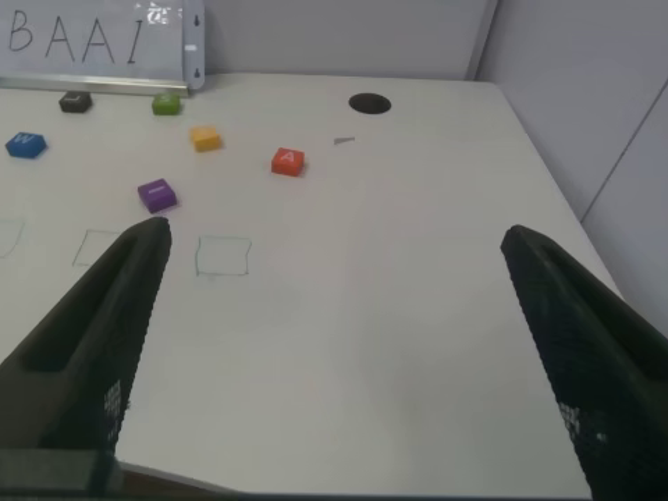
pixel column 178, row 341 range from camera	0.35 m
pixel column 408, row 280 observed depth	0.41 m
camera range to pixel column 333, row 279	0.41 m
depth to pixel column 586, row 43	0.51 m
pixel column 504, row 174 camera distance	0.54 m
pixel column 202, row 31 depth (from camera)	0.59 m
